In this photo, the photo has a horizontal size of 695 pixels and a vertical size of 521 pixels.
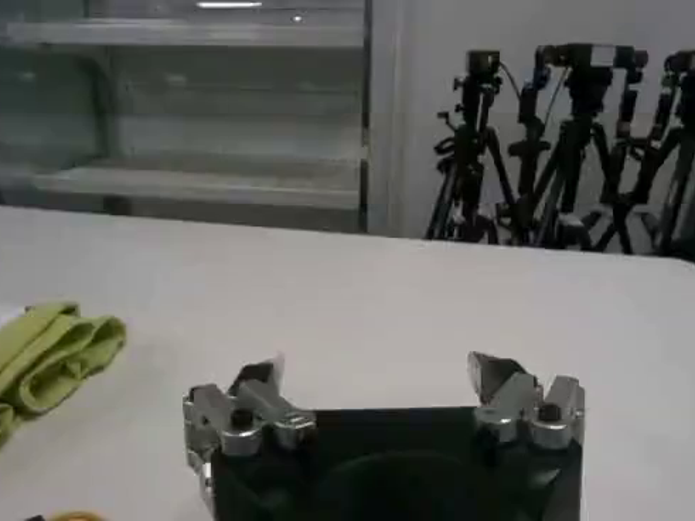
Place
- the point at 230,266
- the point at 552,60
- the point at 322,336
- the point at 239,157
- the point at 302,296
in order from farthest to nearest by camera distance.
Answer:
the point at 239,157
the point at 552,60
the point at 230,266
the point at 302,296
the point at 322,336

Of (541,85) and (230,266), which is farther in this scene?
(541,85)

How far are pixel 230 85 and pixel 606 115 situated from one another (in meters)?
1.12

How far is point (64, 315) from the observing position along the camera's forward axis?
38.4cm

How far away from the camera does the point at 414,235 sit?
64.86 inches

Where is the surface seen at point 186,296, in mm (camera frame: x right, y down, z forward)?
(-168, 38, 495)

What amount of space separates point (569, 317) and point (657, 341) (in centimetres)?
7.8

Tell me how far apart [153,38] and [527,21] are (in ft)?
3.57

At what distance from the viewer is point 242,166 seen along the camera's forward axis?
1390 millimetres

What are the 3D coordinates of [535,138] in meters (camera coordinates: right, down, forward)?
(0.456, -0.296, 1.118)

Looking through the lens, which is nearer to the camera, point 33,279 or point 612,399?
point 612,399

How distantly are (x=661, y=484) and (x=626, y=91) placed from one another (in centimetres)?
120.2

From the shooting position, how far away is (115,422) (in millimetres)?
320

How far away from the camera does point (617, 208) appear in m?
1.22

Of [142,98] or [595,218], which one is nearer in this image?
[595,218]

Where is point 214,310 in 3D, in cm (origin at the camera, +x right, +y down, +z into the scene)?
(-13.1, 5.0, 46.9)

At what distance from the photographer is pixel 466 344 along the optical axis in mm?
409

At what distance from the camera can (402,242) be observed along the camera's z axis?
25.52 inches

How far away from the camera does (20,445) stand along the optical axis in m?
0.30

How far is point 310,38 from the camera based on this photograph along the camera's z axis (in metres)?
1.05

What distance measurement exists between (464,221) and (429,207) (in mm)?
485

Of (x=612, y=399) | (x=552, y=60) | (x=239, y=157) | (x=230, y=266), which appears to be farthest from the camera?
(x=239, y=157)

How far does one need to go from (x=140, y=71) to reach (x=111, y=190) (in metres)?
0.48
